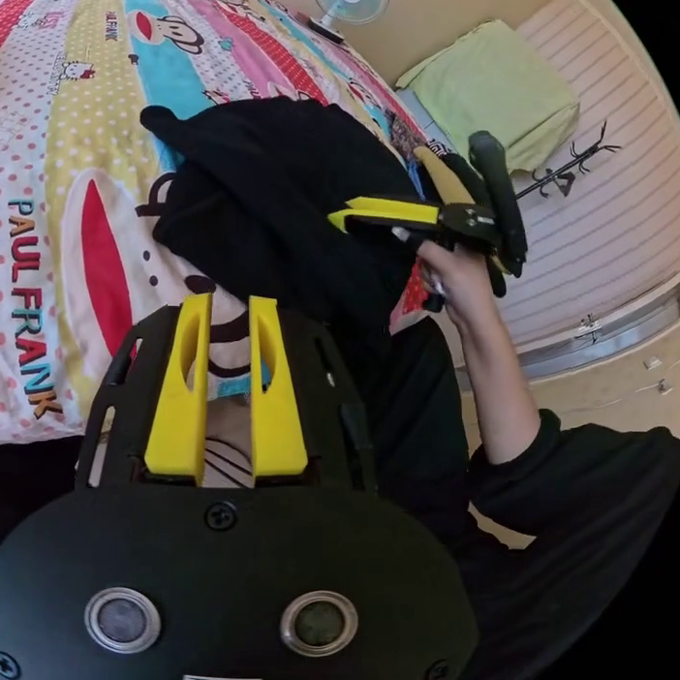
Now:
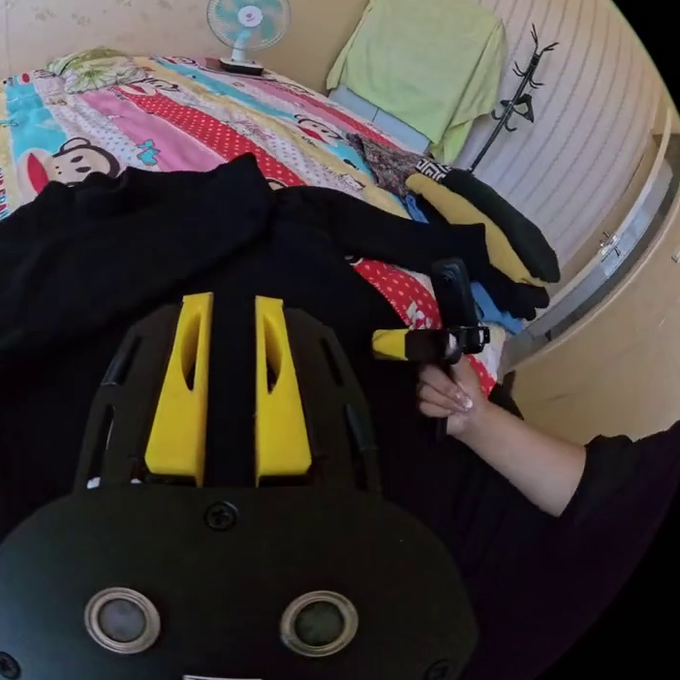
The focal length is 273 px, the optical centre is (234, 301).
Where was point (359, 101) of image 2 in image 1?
[420, 107]
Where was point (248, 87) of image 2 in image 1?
[323, 45]
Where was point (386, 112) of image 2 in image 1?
[437, 126]
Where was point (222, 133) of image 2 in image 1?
[285, 57]
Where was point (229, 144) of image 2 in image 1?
[286, 65]
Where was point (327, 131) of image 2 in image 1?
[371, 98]
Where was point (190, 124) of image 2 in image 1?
[264, 43]
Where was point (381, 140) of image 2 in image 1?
[412, 126]
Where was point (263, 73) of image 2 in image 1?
[342, 43]
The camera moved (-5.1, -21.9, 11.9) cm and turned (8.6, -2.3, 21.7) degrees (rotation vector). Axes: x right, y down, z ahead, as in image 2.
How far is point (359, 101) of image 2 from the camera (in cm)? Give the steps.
Same point in image 1: (420, 107)
Lens distortion: too large to triangulate
Estimated depth ≈ 164.5 cm
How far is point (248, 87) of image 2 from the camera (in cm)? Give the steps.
Same point in image 1: (323, 45)
Lens distortion: too large to triangulate
Estimated depth ≈ 90.9 cm
